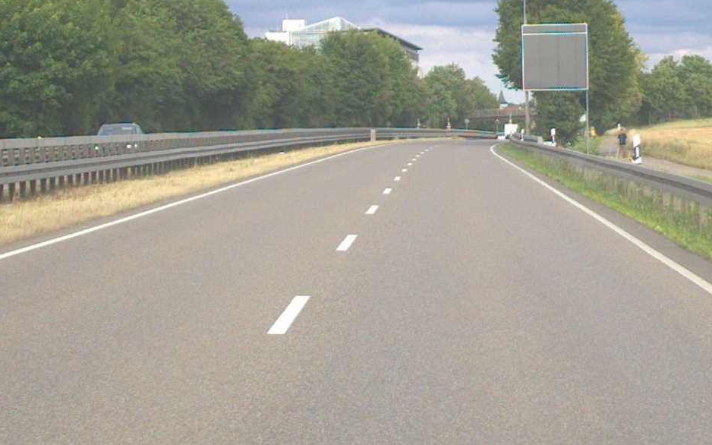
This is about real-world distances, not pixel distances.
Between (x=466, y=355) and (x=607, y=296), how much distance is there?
5.37 metres

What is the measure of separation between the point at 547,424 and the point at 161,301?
9.06 m

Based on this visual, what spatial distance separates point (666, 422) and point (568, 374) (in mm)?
2409

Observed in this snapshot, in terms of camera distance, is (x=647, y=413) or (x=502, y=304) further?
(x=502, y=304)

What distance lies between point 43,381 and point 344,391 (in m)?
1.81

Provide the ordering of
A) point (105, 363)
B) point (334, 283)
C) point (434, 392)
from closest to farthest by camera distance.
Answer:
1. point (434, 392)
2. point (105, 363)
3. point (334, 283)

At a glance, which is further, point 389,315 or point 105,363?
point 389,315

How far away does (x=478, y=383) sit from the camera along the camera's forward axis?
1528 centimetres

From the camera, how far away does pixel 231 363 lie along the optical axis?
54.3ft

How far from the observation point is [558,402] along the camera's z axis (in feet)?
46.1

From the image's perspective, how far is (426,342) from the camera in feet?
59.0

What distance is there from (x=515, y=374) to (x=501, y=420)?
2429 millimetres

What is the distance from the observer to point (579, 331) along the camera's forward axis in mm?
18890

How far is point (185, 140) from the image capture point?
7870cm

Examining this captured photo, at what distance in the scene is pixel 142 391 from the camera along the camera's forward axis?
1476cm

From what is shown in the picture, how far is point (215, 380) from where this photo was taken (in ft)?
50.3

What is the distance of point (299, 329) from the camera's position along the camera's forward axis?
1927 centimetres

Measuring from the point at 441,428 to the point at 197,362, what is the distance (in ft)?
11.9

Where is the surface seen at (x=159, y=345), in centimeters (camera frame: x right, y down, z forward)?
(-133, 83, 1772)

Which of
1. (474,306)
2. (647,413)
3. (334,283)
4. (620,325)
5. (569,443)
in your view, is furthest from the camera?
(334,283)

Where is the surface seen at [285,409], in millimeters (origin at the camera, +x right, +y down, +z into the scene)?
(-374, 987, 13863)

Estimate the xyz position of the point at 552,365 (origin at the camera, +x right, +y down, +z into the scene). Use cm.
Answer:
(123, 89, 1626)

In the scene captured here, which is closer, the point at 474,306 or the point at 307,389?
the point at 307,389
